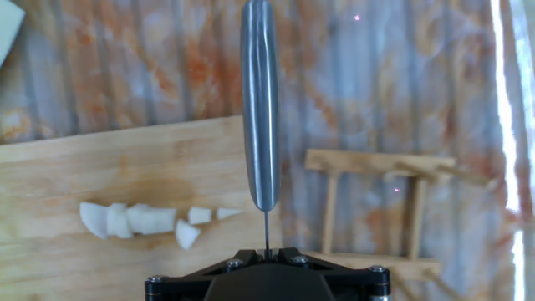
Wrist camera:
With only the camera's flash as light, would the white radish at (186,232) receive less flash light than the grey handle at (259,36)?
A) yes
B) no
A
Were the cutting board at (162,165) exchanged with an item placed at the very middle of the picture, in which direction, left or right, would the cutting board at (162,165) be carried?
A) left
B) right
B
Trimming the picture strip by strip from its bottom, does the grey handle at (259,36) survive longer than the white radish at (186,232)?
A) no
B) yes
B
If this photo were turned upside down, which would then appear lower in it: the grey handle at (259,36) or the white radish at (186,232)?
A) the white radish
B) the grey handle
B
